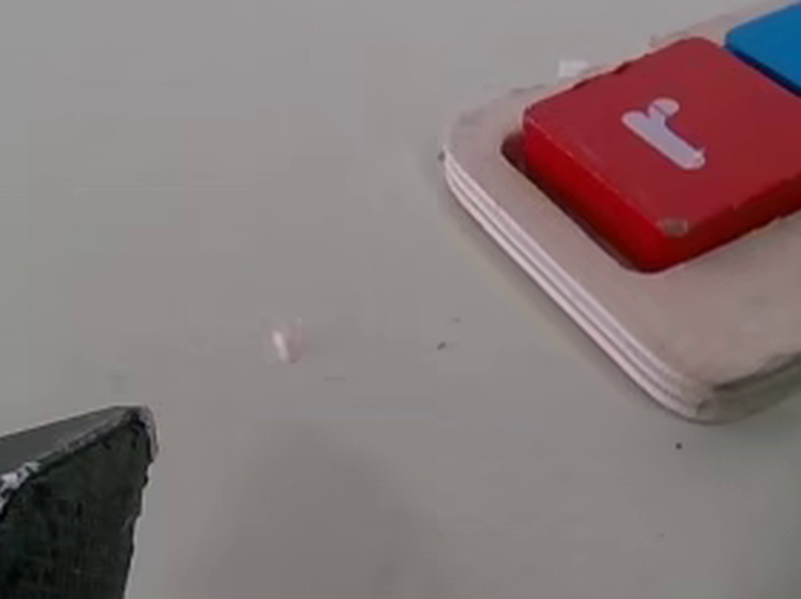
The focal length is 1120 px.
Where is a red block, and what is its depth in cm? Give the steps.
Location: (680, 149)
Edge pixels: (561, 204), (799, 97)
Size in pixels = sqrt((799 - 561)^2 + (204 - 97)^2) = 261 px
Real size: about 3.3 cm
Depth = focal length * real size / size in pixels = 1120 * 3.3 / 261 = 14.2 cm
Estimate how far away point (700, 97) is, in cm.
14.3
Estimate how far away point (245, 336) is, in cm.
13.2
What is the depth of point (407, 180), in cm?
14.9
